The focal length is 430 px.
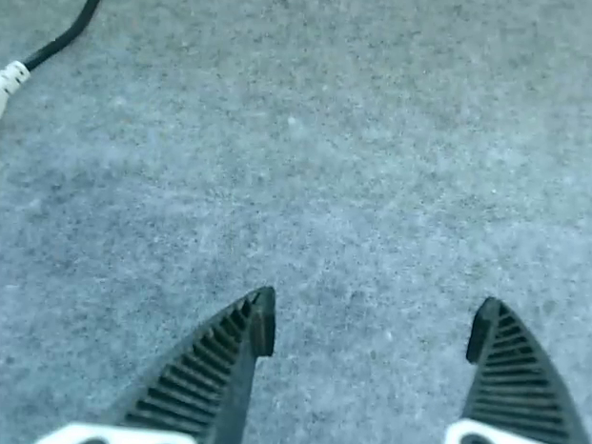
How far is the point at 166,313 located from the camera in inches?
6.63

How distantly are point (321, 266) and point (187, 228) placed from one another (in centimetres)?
6.0

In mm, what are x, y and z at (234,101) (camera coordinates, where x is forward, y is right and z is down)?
(218, -31, -61)

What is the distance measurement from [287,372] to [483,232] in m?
0.101

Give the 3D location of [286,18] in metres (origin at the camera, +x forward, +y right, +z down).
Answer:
(0.246, -0.005, -0.116)

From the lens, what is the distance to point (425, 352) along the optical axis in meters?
0.160

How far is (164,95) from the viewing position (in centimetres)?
21.9

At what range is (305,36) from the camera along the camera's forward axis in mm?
239

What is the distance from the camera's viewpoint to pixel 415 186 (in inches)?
7.63

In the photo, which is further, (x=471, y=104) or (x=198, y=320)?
(x=471, y=104)

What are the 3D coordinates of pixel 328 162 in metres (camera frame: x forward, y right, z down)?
(0.200, 0.015, -0.028)

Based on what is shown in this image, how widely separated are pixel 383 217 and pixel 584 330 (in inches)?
3.49

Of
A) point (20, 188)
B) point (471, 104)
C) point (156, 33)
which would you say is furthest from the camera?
point (156, 33)

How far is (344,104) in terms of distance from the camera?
8.50 inches

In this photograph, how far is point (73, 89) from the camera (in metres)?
0.222

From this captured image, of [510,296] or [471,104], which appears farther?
[471,104]

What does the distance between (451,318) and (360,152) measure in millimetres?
85

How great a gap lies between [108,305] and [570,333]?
17.9 cm

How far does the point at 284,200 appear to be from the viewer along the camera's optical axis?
0.191m

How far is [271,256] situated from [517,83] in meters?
0.160

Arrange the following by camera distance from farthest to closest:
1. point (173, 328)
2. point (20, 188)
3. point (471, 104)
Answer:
point (471, 104), point (20, 188), point (173, 328)

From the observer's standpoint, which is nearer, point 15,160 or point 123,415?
point 123,415

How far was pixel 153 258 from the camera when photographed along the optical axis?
0.586 ft
